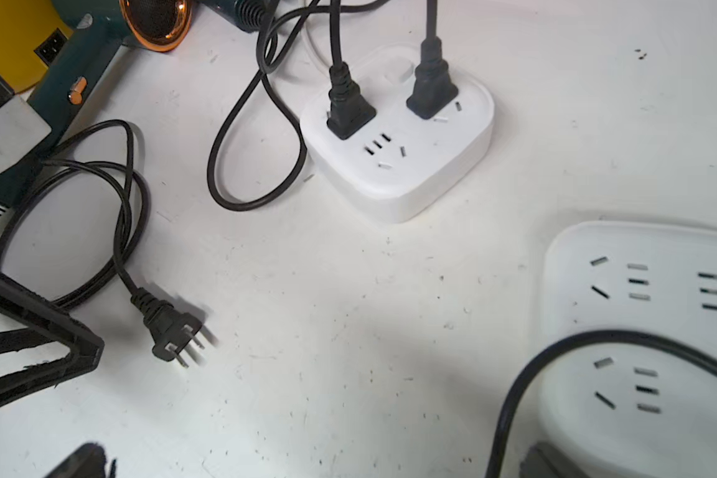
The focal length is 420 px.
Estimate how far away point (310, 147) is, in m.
0.262
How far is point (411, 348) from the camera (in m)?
0.216
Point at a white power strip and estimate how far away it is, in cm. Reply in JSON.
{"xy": [399, 163], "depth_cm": 23.4}
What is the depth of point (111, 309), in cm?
27.1
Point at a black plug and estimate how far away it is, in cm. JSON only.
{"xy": [437, 91], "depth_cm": 23.3}
